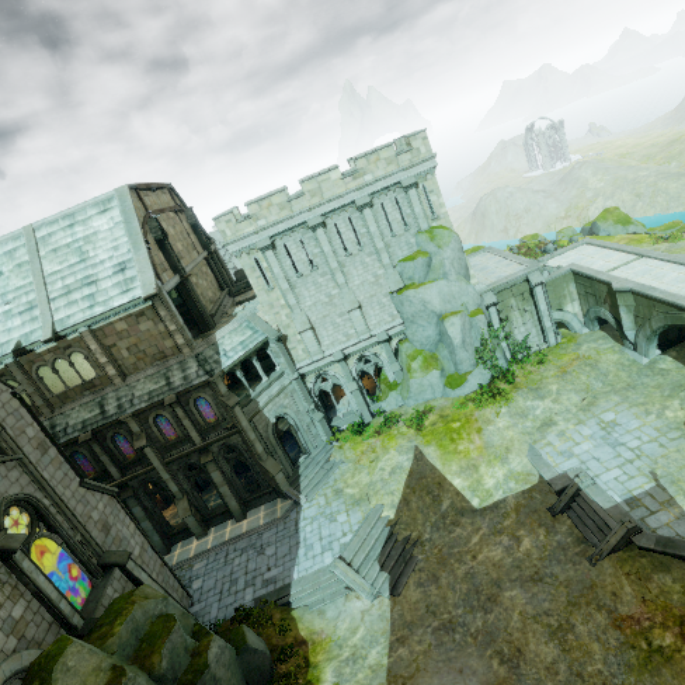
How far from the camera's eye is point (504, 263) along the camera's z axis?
3271 centimetres

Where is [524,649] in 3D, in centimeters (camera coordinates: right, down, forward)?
(702, 1169, 1746)

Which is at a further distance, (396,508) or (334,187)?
(334,187)

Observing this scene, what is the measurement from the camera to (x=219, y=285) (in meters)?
37.6

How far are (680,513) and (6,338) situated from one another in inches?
1337

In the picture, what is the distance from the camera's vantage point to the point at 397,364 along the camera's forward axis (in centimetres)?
3080

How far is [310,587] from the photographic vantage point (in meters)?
22.6

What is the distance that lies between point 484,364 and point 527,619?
1466 cm

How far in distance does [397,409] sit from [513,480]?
9929 millimetres

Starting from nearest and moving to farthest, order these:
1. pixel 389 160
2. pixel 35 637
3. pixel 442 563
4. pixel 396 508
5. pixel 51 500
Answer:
pixel 35 637
pixel 51 500
pixel 442 563
pixel 396 508
pixel 389 160

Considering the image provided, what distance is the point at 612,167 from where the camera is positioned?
73.7m

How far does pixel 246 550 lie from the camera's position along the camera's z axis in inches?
1054

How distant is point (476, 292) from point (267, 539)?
19710mm

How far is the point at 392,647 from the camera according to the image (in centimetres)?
1922

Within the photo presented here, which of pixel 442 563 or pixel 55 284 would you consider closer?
pixel 442 563

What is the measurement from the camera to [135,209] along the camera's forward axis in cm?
2670

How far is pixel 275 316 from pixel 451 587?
18.0 metres

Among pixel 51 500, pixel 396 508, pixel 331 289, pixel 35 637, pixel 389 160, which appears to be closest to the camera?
pixel 35 637

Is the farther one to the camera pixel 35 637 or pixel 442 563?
pixel 442 563

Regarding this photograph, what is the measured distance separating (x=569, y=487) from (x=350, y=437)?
14.6 meters

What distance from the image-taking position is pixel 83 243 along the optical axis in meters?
26.6

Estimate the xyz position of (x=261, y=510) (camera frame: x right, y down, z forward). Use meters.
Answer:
(-4.91, 10.33, 28.94)

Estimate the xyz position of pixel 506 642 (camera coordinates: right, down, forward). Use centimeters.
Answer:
(647, 1169, 1790)
